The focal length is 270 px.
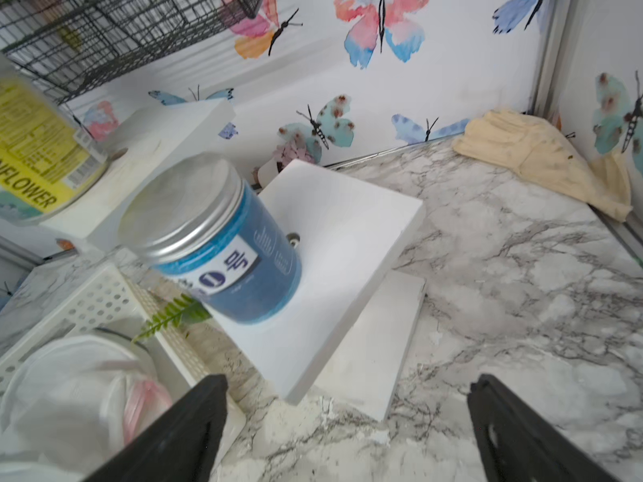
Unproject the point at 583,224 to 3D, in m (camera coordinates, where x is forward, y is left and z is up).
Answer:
(0.290, -0.305, 0.018)

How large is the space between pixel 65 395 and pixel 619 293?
0.569m

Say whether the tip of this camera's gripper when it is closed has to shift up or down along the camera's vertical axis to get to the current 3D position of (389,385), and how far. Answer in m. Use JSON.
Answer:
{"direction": "down", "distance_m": 0.082}

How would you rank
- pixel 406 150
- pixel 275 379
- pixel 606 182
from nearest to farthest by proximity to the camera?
pixel 275 379 < pixel 606 182 < pixel 406 150

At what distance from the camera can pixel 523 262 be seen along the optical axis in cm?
29.3

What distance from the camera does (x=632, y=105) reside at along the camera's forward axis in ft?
0.947

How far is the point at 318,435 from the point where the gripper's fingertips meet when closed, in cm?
22.4

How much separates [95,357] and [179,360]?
0.464 ft

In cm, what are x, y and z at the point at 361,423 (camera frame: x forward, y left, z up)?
(26.6, -4.1, -16.8)

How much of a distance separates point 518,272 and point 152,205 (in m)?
0.344

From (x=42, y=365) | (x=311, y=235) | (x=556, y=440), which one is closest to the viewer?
(x=556, y=440)

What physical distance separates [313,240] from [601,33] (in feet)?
1.445

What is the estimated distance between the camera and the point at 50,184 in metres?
0.205

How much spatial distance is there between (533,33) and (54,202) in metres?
0.575

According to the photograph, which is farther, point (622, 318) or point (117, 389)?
point (117, 389)

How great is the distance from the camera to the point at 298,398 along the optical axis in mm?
154

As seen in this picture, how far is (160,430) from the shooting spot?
2.84 inches

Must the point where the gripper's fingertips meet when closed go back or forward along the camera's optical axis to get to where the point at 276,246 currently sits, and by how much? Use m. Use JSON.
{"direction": "forward", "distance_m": 0.067}

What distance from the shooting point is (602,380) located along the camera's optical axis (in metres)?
0.213

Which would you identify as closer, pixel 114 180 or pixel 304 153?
pixel 114 180

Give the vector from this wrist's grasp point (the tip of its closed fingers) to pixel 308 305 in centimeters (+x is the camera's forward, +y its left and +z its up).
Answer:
(7.7, 1.5, 1.2)

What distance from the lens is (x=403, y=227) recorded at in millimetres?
178

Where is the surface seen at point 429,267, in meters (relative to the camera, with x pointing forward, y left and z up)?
(0.331, -0.138, -0.031)

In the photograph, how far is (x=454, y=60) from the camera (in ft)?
1.301

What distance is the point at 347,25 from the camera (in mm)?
384

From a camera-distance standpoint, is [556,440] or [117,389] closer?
[556,440]

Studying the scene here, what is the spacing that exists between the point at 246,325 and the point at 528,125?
468mm
